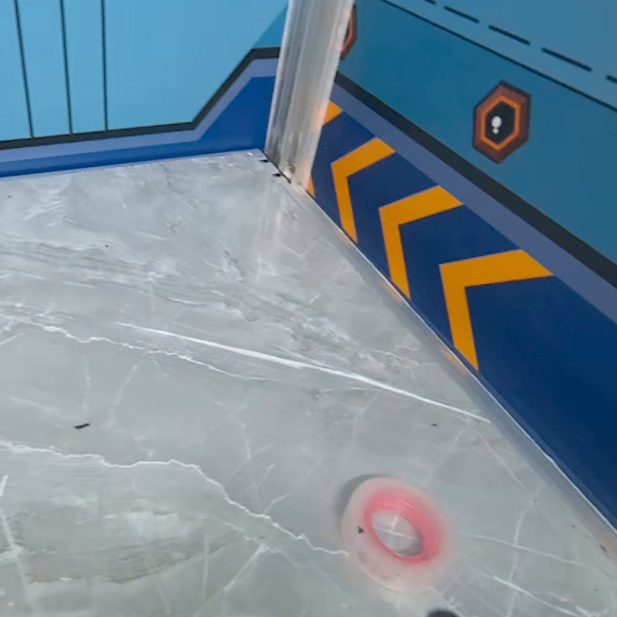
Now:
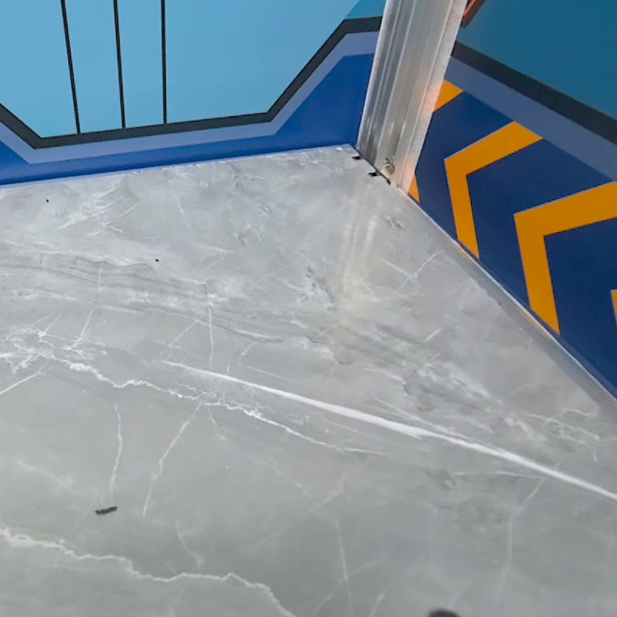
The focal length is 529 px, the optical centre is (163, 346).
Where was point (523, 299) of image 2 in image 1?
[385, 271]
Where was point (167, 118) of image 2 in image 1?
[108, 125]
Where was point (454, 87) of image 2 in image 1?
[337, 107]
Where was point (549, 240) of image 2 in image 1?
[401, 228]
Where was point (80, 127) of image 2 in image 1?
[33, 132]
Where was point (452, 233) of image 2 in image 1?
[337, 222]
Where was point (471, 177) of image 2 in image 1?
[350, 178]
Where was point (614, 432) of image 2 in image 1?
[428, 359]
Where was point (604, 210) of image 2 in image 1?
[434, 206]
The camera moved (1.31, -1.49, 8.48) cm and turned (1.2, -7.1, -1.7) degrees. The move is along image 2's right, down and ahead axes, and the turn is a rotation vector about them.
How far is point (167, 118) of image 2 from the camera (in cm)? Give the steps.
Same point in image 1: (108, 125)
Lens distortion: small, but non-square pixels can throw off triangulation
Estimated depth ≈ 44.0 cm
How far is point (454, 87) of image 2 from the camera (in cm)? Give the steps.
Same point in image 1: (337, 107)
Lens distortion: small, but non-square pixels can throw off triangulation
Estimated depth ≈ 39.6 cm
